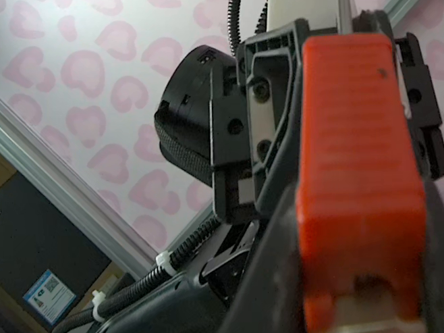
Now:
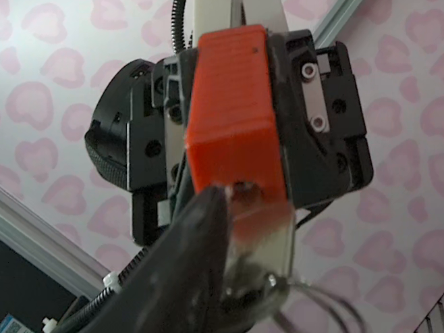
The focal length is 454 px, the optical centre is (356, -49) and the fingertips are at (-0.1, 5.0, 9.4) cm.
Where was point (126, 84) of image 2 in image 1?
[194, 67]
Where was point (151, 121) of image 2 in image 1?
[232, 101]
